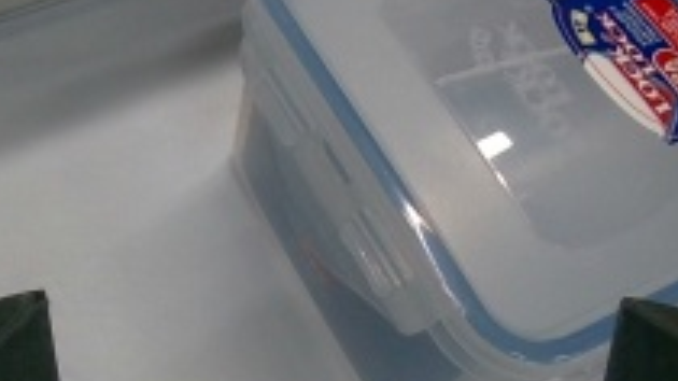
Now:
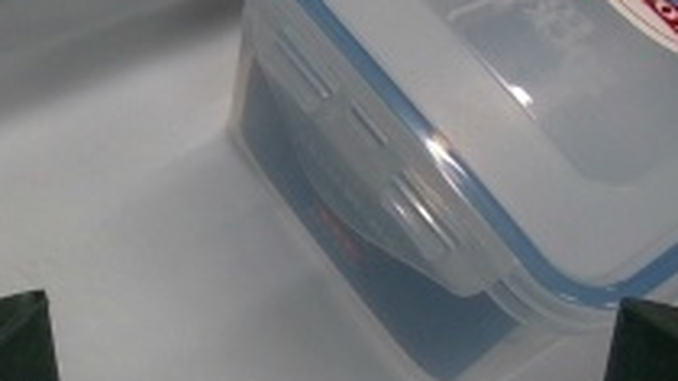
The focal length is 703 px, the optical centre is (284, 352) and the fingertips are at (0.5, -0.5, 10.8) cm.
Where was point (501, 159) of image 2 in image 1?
[458, 208]
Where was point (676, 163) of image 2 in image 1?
[641, 229]
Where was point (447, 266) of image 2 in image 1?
[394, 303]
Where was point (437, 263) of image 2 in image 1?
[386, 299]
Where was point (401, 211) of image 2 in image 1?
[358, 246]
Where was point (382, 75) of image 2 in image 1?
[356, 118]
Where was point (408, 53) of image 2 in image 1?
[386, 103]
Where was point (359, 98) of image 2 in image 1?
[333, 137]
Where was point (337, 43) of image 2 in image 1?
[324, 88]
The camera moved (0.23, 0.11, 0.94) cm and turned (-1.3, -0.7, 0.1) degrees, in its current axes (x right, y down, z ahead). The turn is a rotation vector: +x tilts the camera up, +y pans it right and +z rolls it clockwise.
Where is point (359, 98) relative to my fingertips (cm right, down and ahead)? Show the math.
Match in image 1: (333, 137)
Lens distortion: small
Corrected for the turn = (333, 137) rotated by (1.3, 0.7, -0.1) degrees = (342, 119)
Shift in y = 119 − 98 = 21 px
Pixels from centre = 119 − 352 = -233 px
Depth = (focal length × move down − pixels from centre × move ahead) / shift = (703 × 0.11 − (-233) × 0.94) / 21 = (77.33 − (-219.02)) / 21 = 296.35 / 21 = 14.1 cm
Right of the camera = (x − centre x) × depth / focal length = (359 − 284) × 14.1 / 703 = 1.5 cm
Down from the camera = (y − centre y) × depth / focal length = (98 − 352) × 14.1 / 703 = -5.1 cm
Offset = (right, down, depth) − fingertips = (1.5, -5.1, 14.1) − (0.5, -0.5, 10.8) = (1.0, -4.6, 3.3) cm
Is that point where the fingertips would close? no
